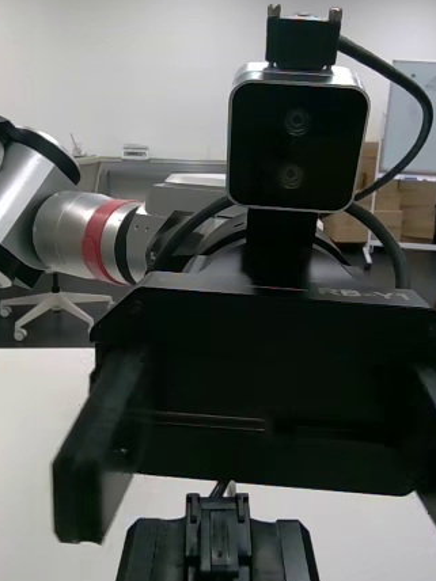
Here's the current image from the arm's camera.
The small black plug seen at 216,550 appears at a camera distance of 0.093 meters.
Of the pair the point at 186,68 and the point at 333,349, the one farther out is the point at 186,68.
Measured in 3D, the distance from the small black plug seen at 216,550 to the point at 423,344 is 0.102 meters.
